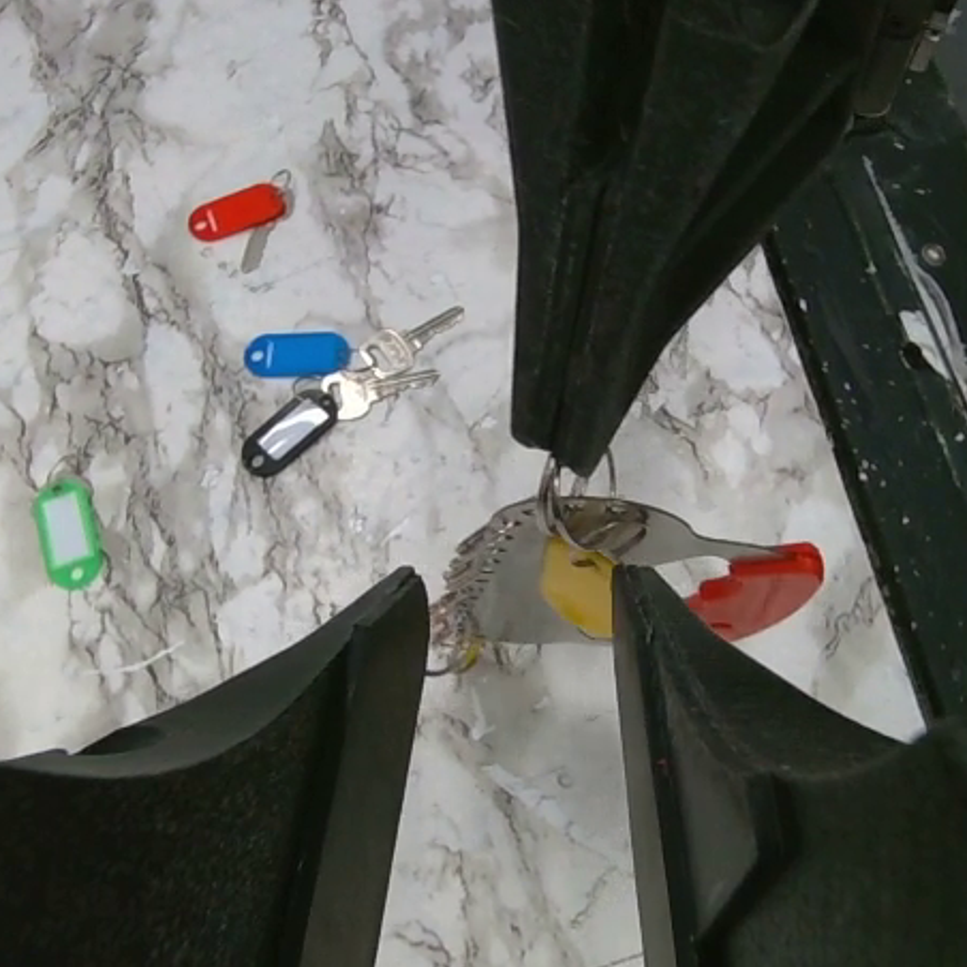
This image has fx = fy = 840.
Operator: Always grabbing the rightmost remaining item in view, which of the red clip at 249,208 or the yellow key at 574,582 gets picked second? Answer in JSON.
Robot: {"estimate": "the red clip"}
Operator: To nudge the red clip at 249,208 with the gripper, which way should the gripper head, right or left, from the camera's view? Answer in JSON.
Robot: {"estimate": "left"}
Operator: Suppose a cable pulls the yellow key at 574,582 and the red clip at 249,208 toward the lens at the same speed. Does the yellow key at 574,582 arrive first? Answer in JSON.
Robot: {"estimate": "yes"}
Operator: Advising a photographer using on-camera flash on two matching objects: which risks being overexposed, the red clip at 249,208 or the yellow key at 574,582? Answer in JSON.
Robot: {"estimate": "the yellow key"}
